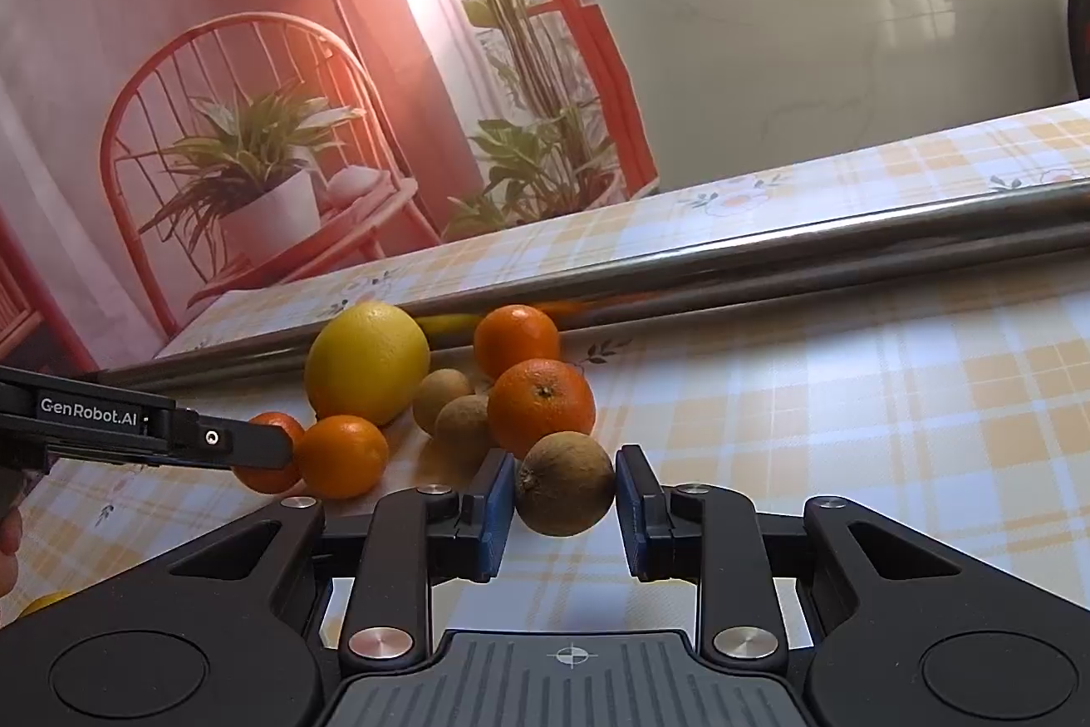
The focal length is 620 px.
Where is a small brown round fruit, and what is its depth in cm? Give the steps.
Location: (568, 493)
Edge pixels: (565, 432), (565, 537)
Apparent size = 537 - 432 = 105 px
Actual size: about 2.3 cm
Depth = focal length * actual size / apparent size = 620 * 2.3 / 105 = 13.6 cm
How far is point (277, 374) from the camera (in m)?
0.375
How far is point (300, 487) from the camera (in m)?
0.260
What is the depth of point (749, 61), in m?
1.178
